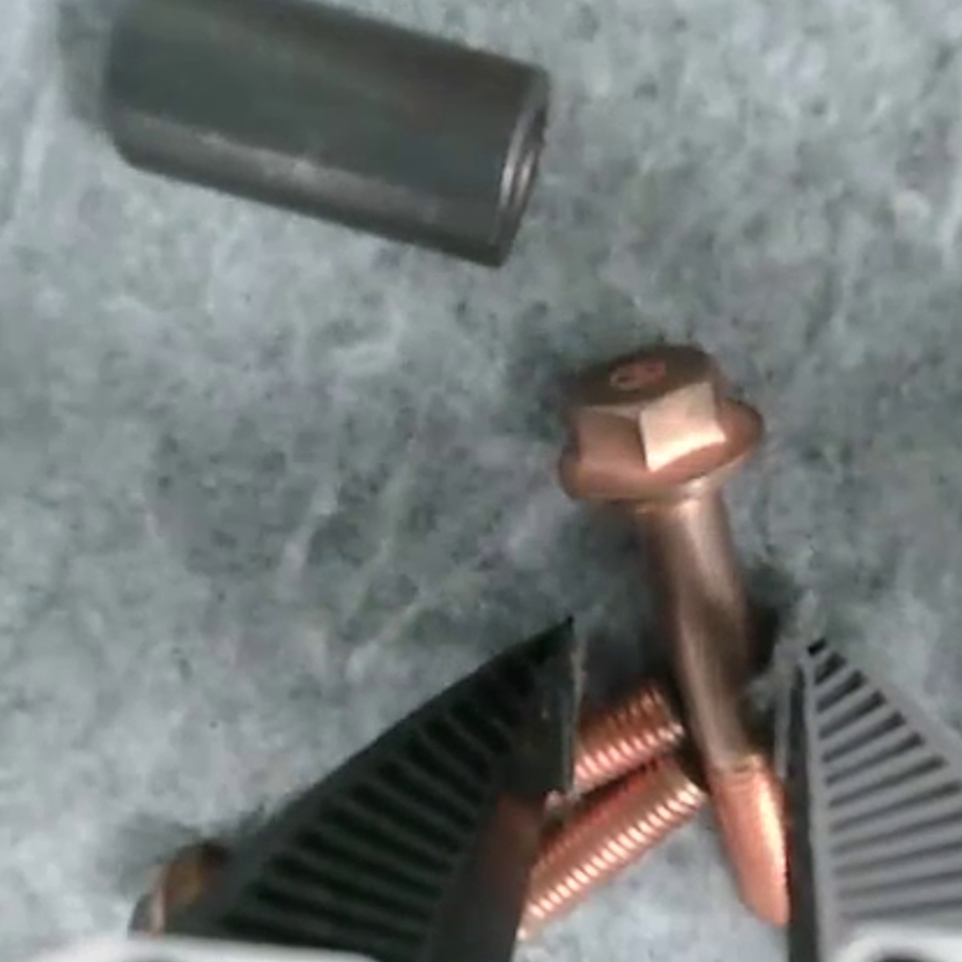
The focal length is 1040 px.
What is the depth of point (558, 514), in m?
0.103
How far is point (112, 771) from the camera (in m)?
0.119
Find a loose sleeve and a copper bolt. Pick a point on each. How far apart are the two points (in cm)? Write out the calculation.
Loose sleeve: pixel (327, 109), depth: about 8.2 cm
Copper bolt: pixel (669, 438), depth: about 9.5 cm
Difference in the image plane: about 3.7 cm
Depth difference = 9.5 - 8.2 = 1.3 cm
Distance = sqrt(difference in the image plane^2 + depth difference^2) = sqrt(3.7^2 + 1.3^2) = 3.9 cm
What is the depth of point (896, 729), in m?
0.103
